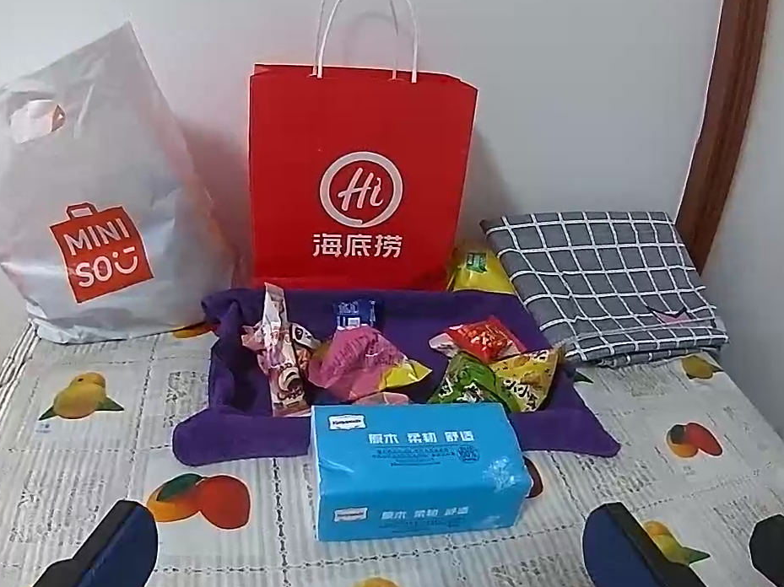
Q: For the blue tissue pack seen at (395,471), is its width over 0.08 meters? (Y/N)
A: Y
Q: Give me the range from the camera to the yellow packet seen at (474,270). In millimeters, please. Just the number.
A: 619
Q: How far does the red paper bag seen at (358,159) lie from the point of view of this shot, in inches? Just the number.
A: 19.1
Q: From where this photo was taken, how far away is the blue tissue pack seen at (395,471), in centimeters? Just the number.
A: 34.4
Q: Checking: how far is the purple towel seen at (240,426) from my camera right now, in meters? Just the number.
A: 0.401
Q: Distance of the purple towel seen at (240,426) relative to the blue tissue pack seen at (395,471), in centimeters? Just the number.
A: 13.4
